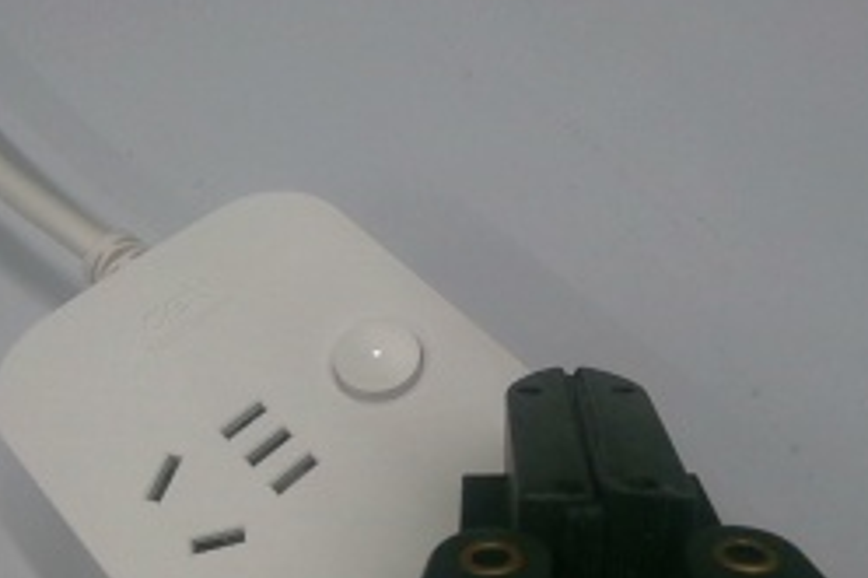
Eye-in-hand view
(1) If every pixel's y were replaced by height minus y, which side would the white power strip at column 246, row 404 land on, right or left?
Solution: left
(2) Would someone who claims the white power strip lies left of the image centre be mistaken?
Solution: no
